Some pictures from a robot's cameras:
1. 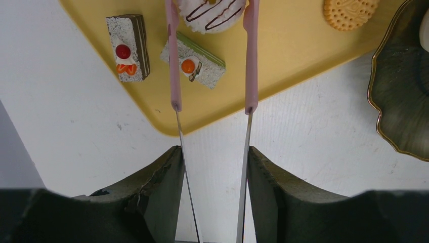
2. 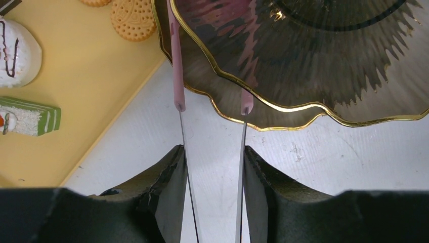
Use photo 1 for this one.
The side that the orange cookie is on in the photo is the right.
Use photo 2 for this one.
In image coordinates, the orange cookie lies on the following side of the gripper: left.
